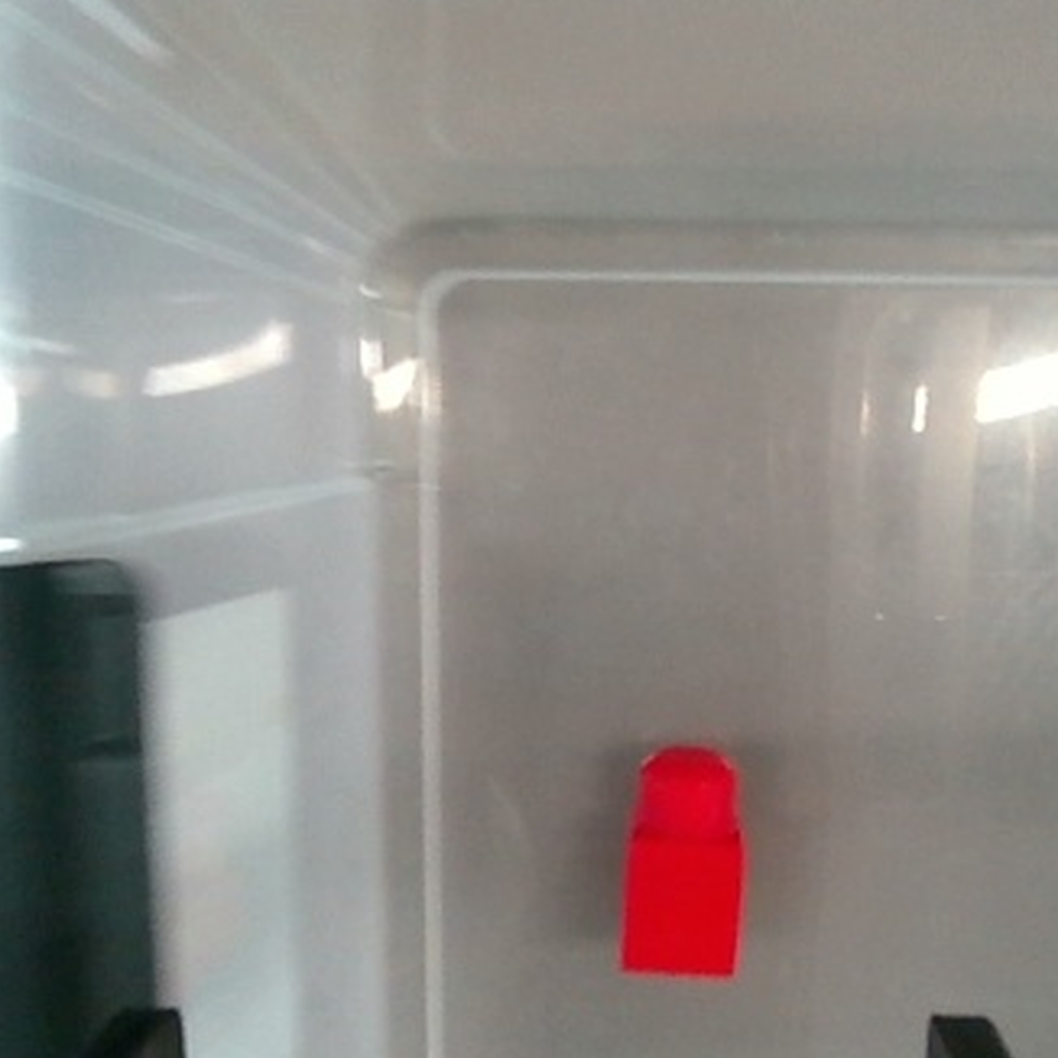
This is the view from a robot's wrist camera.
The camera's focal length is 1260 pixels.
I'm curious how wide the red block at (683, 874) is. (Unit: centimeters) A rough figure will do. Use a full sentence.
Width-wise, the red block at (683, 874) comes in at 3 centimeters.
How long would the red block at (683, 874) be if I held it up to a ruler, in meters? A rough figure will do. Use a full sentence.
At full length, the red block at (683, 874) measures close to 0.06 meters.
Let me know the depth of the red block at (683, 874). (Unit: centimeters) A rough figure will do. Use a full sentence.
The distance between the lens and the red block at (683, 874) is 33 centimeters.
